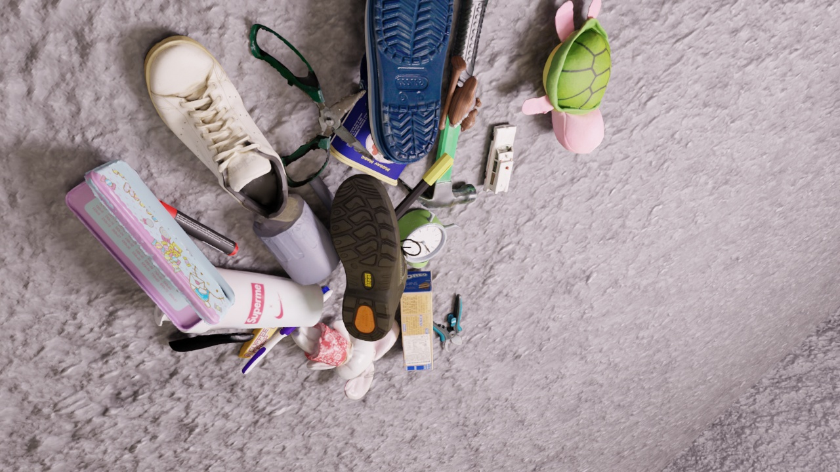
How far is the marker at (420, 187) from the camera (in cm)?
87.6
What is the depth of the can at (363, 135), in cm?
80.8
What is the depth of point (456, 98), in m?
0.787
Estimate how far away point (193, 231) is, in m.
0.768
